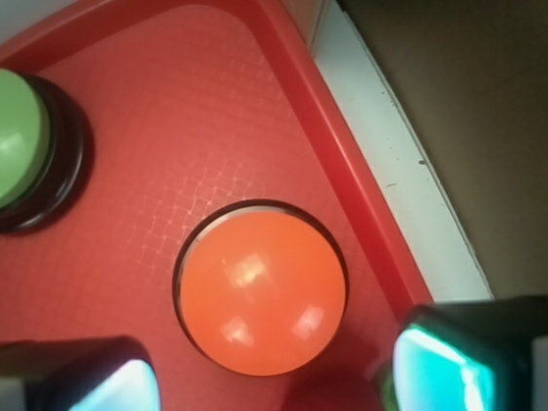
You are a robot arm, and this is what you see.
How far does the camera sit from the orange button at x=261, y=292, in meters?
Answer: 0.134 m
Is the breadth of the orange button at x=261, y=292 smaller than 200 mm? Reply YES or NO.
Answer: YES
